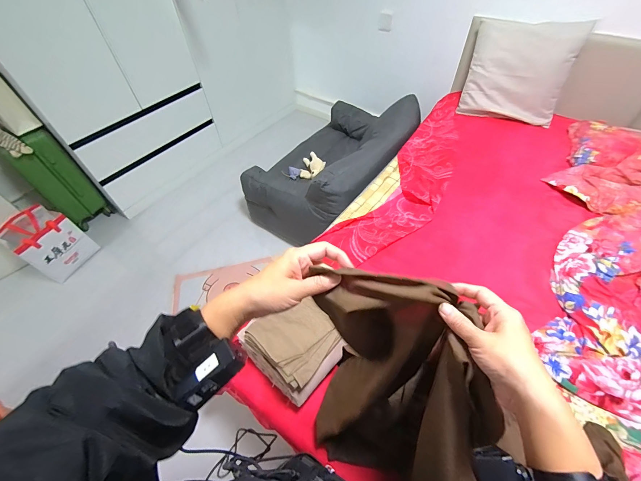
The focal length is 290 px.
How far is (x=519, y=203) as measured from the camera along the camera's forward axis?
47.57 inches

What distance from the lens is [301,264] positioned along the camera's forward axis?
324 millimetres

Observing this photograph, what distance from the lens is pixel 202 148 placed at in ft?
6.869

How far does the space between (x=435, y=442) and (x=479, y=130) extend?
1535 millimetres

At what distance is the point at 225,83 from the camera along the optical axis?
78.11 inches

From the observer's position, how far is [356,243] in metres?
1.092

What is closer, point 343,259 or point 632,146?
point 343,259

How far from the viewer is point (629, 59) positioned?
49.91 inches

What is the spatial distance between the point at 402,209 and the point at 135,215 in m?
1.686

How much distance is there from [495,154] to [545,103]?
1.410 ft

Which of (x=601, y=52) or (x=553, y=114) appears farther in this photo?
(x=553, y=114)

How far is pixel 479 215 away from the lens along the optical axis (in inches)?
46.05

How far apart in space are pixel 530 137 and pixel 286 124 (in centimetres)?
176.1

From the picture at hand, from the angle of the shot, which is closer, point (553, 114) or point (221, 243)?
point (553, 114)

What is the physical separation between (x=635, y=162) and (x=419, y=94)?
1.671 meters

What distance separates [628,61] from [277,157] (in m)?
2.122

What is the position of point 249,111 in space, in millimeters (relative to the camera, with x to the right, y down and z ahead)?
(-549, -995, 2235)

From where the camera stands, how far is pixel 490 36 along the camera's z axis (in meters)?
1.371

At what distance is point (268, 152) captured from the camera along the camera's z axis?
2.467m

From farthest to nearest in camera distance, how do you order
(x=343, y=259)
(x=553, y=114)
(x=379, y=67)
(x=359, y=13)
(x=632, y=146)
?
(x=379, y=67) → (x=359, y=13) → (x=553, y=114) → (x=632, y=146) → (x=343, y=259)

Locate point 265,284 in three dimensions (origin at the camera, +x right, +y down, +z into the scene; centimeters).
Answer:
(-5.8, 4.7, 30.8)

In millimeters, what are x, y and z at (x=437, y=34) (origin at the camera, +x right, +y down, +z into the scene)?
(883, -1552, 2186)

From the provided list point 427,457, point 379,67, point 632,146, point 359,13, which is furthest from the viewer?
point 379,67
